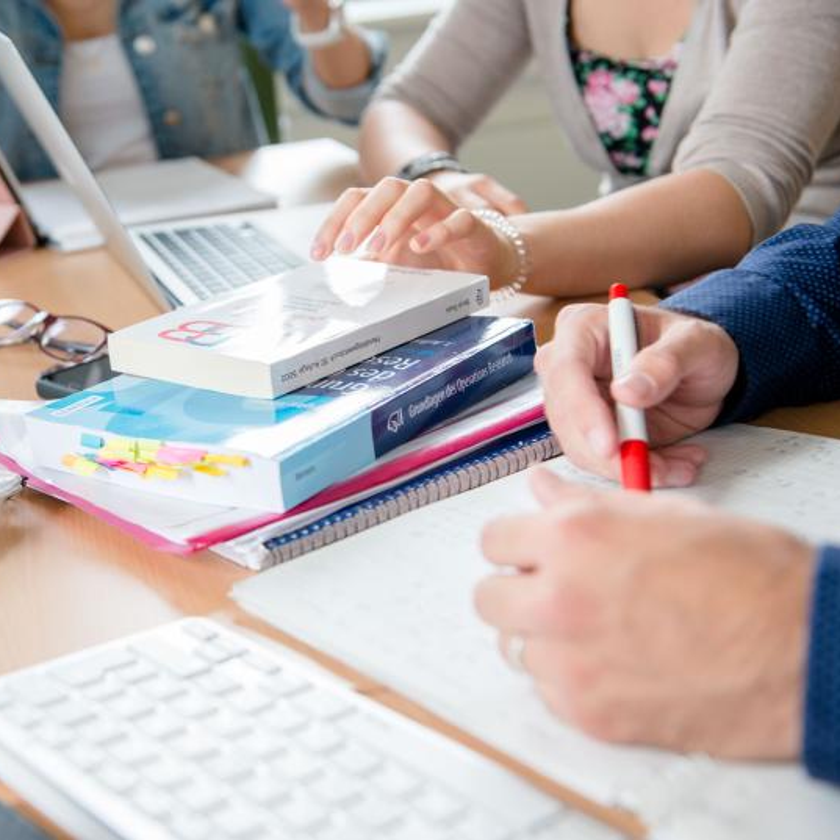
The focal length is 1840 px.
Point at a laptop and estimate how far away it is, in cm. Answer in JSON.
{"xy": [155, 246], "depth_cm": 134.3}
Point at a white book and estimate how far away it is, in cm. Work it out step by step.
Pixel: (296, 326)
Opposite edges: (111, 363), (487, 285)
Size in pixels = sqrt((487 - 111)^2 + (363 - 285)^2) = 384 px
True size ≈ 19.7 cm
Depth = focal length * true size / size in pixels = 1840 * 19.7 / 384 = 94.4 cm
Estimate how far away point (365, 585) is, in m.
0.807
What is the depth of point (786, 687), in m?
0.684
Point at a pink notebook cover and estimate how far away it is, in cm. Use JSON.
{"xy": [269, 518], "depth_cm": 85.2}
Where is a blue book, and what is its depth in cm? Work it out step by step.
Pixel: (283, 424)
Opposite edges: (44, 466), (527, 368)
Size in pixels = sqrt((527 - 44)^2 + (466 - 368)^2) = 493 px
True size ≈ 23.9 cm
Depth = focal length * true size / size in pixels = 1840 * 23.9 / 493 = 89.2 cm
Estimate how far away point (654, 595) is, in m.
0.692
